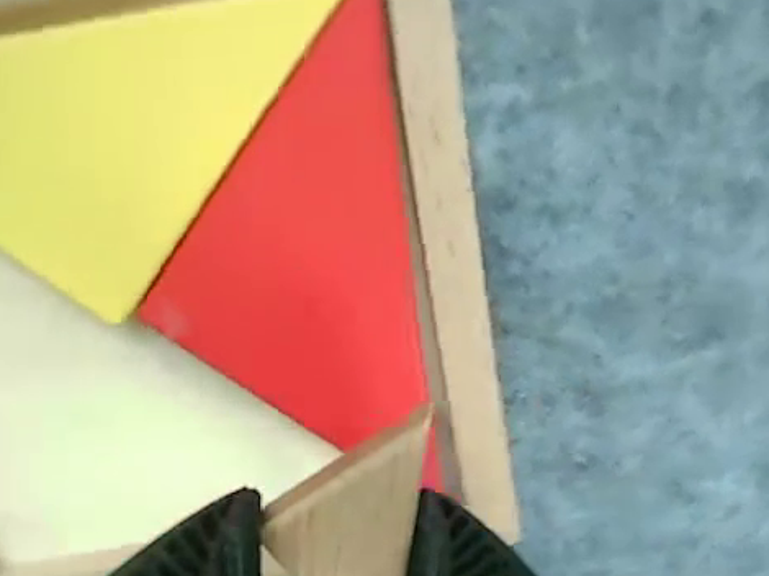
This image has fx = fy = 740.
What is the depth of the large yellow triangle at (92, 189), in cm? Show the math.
Real size ~ 4.7 cm
Edges: (62, 24), (117, 320)
Size in the image = sqrt((117 - 62)**2 + (320 - 24)**2) = 301 px
Depth = focal length * real size / size in the image = 740 * 4.7 / 301 = 11.6 cm
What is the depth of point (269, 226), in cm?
12.2
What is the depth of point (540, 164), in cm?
12.4
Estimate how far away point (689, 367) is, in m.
0.133
